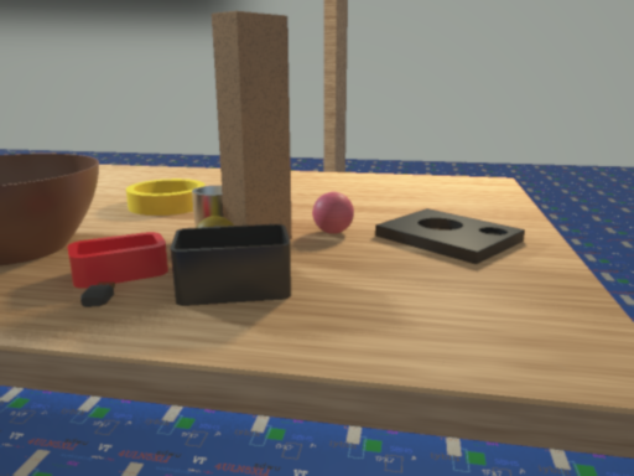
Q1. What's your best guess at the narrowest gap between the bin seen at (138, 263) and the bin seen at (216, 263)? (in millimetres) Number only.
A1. 20

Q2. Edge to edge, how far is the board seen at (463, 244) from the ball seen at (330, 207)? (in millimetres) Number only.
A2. 23

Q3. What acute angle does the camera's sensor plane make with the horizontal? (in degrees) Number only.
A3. 72

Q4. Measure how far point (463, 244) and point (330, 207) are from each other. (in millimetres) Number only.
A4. 132

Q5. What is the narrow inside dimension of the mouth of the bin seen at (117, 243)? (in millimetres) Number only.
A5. 33

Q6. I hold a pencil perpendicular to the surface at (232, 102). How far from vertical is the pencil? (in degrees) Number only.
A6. 90

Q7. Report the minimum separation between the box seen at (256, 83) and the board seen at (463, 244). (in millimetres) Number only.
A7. 84

